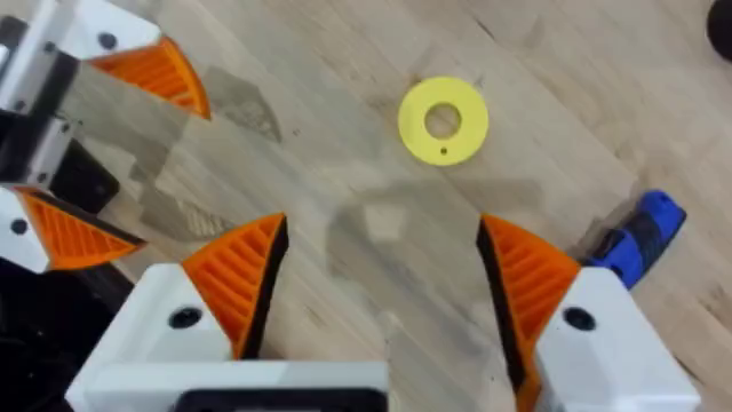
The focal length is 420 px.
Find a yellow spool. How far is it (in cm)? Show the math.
Pixel: (440, 90)
Edge pixels: (398, 121), (488, 121)
Size in pixels = 488 − 398 = 90 px
Actual size ≈ 8.9 cm
Distance = focal length × actual size / size in pixels = 420 × 8.9 / 90 = 41.5 cm
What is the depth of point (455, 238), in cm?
43.9
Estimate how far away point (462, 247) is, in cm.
43.9
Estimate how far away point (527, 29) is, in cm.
42.2
